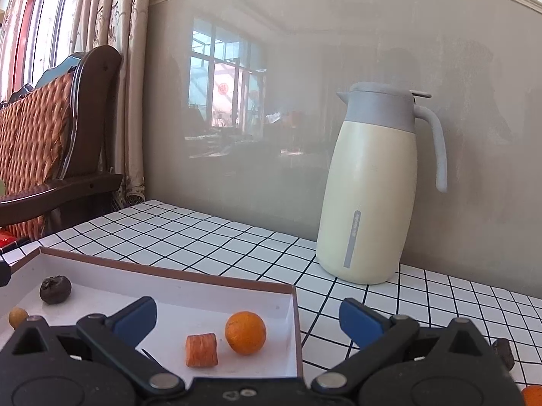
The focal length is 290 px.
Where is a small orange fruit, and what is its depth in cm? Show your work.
Location: (244, 330)
Edges: (224, 333), (266, 333)
Span in the image = 266 - 224 = 42 px
Real span: about 3.6 cm
Distance from the camera = focal length * real span / span in the image = 290 * 3.6 / 42 = 24.9 cm
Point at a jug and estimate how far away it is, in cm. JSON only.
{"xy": [369, 198], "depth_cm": 33.3}
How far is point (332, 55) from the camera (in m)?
0.417
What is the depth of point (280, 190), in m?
0.545
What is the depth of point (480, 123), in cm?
32.6
